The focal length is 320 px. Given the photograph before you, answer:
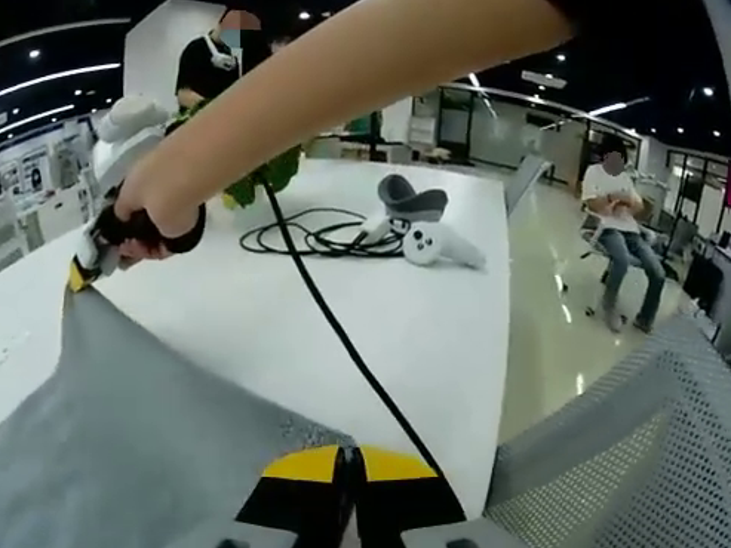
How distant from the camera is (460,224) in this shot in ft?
2.359

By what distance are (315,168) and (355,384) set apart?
125.8 centimetres

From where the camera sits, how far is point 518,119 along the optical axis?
17.264ft

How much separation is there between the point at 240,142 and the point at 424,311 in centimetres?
29.8

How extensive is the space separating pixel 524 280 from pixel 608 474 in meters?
2.589

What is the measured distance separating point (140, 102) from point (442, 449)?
0.370 meters

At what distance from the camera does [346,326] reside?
348mm

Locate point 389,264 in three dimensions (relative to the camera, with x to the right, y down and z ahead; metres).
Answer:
(0.037, -0.015, 0.495)

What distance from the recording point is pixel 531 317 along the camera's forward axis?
1.932m

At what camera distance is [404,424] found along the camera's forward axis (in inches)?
9.19

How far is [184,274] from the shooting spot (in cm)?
43.5

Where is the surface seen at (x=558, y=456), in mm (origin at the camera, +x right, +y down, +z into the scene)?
(135, 122, 159)

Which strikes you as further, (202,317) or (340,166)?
(340,166)

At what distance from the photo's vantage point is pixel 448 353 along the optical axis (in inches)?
12.49

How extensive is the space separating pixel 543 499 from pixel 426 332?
0.224 metres

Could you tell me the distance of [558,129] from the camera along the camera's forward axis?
505.2cm

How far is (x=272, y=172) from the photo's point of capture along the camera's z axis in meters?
0.539

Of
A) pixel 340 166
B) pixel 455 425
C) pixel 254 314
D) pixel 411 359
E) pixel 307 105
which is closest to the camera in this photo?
pixel 307 105

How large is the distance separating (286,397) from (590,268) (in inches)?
135.06

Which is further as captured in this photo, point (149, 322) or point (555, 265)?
point (555, 265)

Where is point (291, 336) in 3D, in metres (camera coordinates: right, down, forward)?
(-0.080, 0.067, 0.326)

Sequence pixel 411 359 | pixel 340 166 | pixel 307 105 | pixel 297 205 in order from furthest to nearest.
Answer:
pixel 340 166
pixel 297 205
pixel 411 359
pixel 307 105

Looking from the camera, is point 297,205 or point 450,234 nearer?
point 450,234
